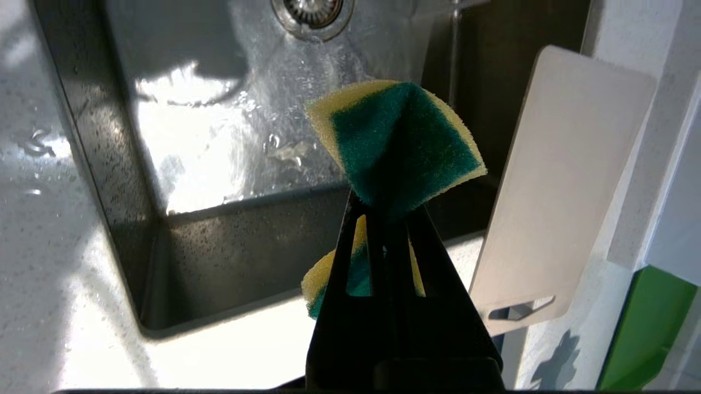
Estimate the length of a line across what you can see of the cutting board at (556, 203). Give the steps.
True size ≈ 37.0 cm
Edges: (518, 328), (600, 61)
Size in pixels = √((600 - 518)² + (328 - 61)²) = 279 px
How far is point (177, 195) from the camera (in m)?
0.449
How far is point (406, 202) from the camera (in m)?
0.102
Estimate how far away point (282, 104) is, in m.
0.492
